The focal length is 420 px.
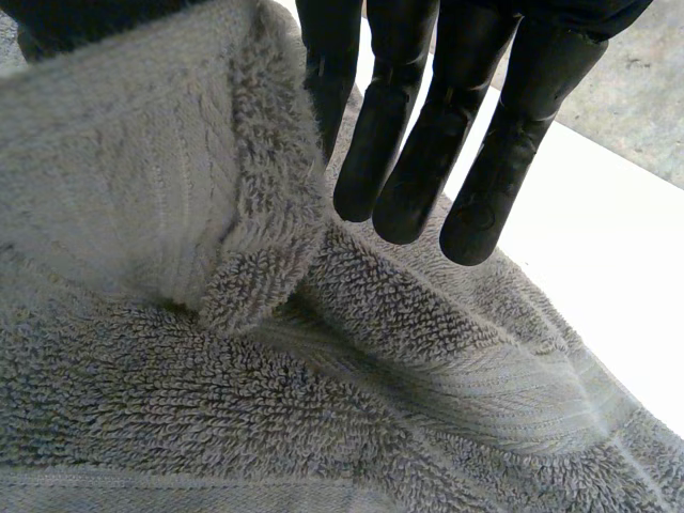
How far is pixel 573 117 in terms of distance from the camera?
61.2 centimetres

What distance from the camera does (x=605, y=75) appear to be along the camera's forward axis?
0.569 meters

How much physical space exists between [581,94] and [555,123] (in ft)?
0.176

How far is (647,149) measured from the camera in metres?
0.587

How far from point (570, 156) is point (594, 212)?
11.1cm

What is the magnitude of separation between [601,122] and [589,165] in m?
0.109

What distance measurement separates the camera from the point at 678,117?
553 millimetres

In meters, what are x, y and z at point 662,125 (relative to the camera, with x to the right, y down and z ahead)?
(0.440, -0.173, 0.566)

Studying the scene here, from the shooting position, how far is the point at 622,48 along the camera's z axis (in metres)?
0.547

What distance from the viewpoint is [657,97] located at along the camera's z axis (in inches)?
21.79

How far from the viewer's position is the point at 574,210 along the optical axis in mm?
452

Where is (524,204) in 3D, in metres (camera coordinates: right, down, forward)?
(0.195, -0.051, 0.439)

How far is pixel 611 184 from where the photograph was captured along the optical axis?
0.519 m

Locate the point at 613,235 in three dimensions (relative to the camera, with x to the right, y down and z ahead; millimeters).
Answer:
(292, -18, 443)

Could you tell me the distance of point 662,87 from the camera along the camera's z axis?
546mm

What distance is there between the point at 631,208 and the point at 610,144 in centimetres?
16.2
